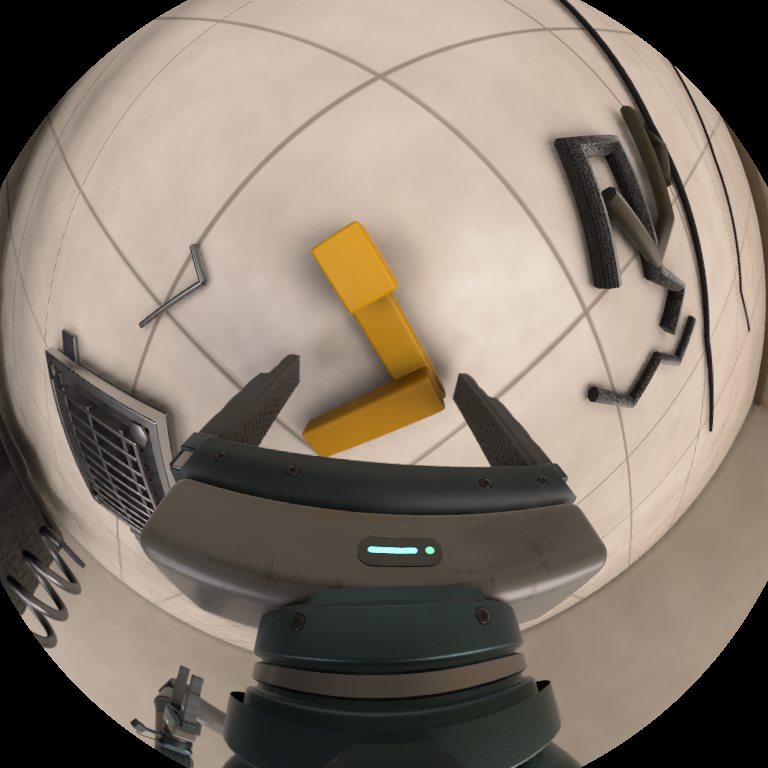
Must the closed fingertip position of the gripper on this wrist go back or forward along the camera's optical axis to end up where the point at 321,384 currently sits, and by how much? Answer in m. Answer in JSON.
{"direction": "forward", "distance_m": 0.029}

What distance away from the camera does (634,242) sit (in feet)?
0.537

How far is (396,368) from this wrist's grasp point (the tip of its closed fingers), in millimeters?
17

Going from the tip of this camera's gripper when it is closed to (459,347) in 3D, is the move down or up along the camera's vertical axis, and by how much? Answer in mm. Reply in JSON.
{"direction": "up", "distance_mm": 28}

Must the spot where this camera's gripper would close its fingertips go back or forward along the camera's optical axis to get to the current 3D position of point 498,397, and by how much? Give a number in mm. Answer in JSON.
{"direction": "forward", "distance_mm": 40}

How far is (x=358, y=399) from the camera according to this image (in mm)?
225

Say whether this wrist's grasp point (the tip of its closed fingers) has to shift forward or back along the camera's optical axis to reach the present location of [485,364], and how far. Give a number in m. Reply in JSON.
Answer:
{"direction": "forward", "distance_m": 0.026}

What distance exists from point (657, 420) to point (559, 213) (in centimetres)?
41.9

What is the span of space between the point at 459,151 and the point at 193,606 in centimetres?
164.4

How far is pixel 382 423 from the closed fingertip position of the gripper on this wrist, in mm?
39

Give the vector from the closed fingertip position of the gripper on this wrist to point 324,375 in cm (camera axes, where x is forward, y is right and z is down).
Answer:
(2.6, -5.0, -0.2)

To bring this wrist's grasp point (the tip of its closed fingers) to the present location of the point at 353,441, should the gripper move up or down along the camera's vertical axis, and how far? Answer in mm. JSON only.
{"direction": "down", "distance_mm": 56}

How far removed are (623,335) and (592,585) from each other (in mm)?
1309

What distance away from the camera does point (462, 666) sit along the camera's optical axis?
0.069ft

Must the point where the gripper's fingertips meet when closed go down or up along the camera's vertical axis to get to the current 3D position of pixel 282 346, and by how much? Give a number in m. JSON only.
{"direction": "up", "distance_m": 0.029}

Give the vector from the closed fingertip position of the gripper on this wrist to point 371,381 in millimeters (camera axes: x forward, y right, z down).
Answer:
(29, -7, 3)

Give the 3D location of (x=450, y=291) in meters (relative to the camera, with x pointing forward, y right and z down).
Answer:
(0.207, 0.057, -0.079)

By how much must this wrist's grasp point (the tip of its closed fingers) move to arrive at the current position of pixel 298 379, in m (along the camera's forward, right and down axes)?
(-0.006, -0.065, 0.002)

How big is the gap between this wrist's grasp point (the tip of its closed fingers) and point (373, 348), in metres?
0.031

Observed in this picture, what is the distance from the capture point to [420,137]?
5.92 inches
